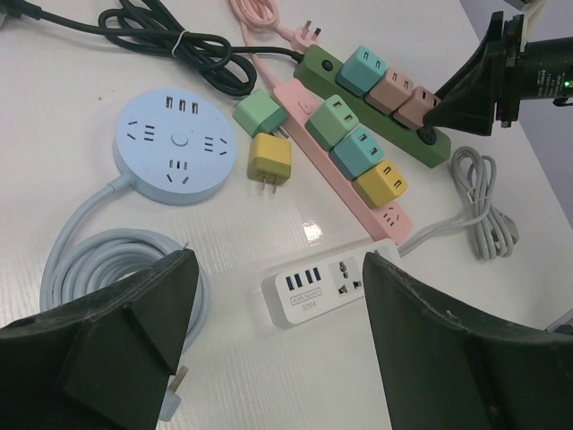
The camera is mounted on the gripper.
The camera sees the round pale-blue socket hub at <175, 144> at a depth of 31.5 cm.
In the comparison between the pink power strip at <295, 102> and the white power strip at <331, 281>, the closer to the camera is the white power strip.
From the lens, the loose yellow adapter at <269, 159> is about 35.6 cm away.
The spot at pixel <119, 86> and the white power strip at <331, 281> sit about 28.1 cm from each other.
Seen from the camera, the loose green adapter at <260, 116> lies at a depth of 37.2 cm.
